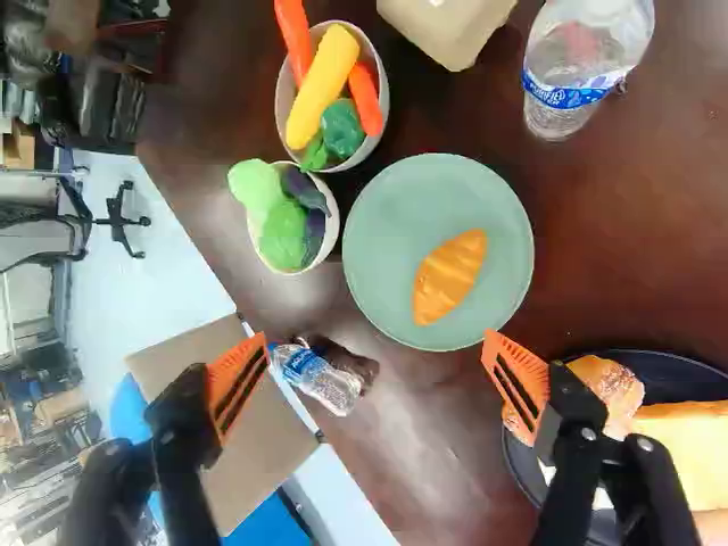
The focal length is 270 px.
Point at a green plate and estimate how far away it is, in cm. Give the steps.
Location: (428, 198)
Edge pixels: (357, 302), (519, 200)
Size in the image = sqrt((519 - 357)**2 + (302 - 200)**2) = 191 px
Physical size ~ 25.1 cm
Distance from the camera = focal length * physical size / size in the image = 270 * 25.1 / 191 = 35.5 cm
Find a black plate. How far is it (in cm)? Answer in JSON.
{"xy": [673, 378], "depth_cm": 27.1}
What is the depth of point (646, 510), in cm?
8.3
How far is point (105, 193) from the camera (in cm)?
241.7
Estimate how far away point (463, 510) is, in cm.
42.1
